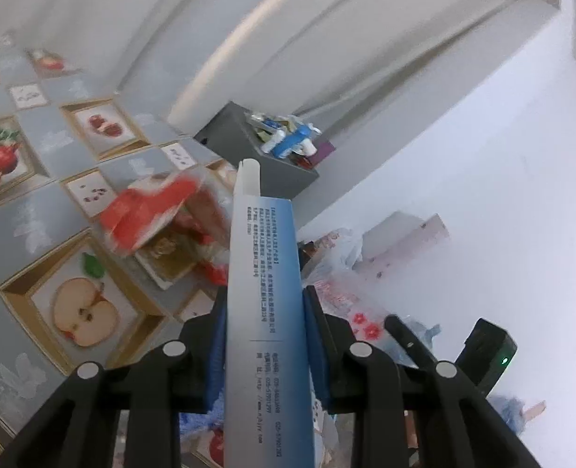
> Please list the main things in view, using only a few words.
Gripper, long box, grey bin, plastic wrappings, fruit-patterned surface.
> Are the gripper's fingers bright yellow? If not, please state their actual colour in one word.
Black.
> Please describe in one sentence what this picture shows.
A gripper holds a long blue and white box above a fruit-patterned surface, with plastic-wrapped items and a grey bin of assorted objects beyond it.
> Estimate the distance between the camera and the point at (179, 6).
I'd estimate 28.2 inches.
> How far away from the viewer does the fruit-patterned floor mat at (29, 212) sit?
That's 8.3 inches.
